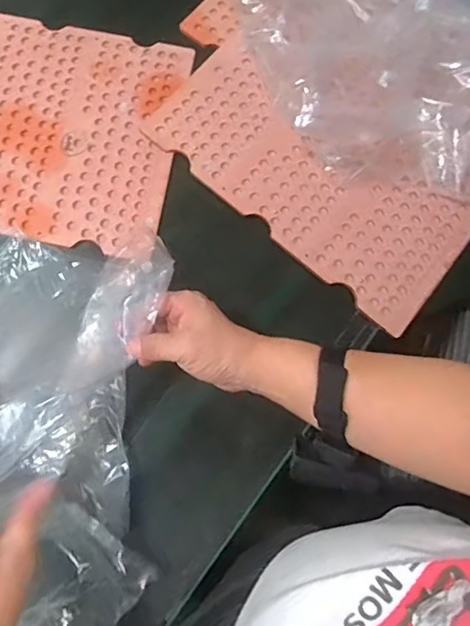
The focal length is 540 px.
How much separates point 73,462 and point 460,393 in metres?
0.353

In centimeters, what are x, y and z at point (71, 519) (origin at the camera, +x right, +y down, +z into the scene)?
(-14.5, 17.5, 50.0)

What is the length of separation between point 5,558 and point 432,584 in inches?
10.41

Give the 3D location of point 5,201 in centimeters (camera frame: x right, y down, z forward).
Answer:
(-26.3, -12.9, 58.4)

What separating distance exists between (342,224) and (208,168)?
167 mm

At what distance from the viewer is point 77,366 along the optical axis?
555mm

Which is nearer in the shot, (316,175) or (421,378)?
(421,378)

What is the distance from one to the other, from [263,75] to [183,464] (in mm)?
455

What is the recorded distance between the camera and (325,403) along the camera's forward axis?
457mm

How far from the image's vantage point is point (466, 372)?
1.383 ft

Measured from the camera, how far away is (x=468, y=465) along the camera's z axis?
410mm

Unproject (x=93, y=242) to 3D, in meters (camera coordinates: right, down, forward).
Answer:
(-0.160, -0.082, 0.592)

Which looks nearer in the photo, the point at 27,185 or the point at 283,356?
the point at 283,356

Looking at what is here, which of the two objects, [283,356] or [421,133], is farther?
[421,133]

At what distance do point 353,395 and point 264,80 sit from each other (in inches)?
15.65

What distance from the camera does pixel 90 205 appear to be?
600 millimetres

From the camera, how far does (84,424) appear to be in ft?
1.805

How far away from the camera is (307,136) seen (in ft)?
2.066

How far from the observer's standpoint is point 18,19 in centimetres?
61.8

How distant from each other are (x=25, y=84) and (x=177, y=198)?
24.1 cm

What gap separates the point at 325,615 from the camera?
371 mm
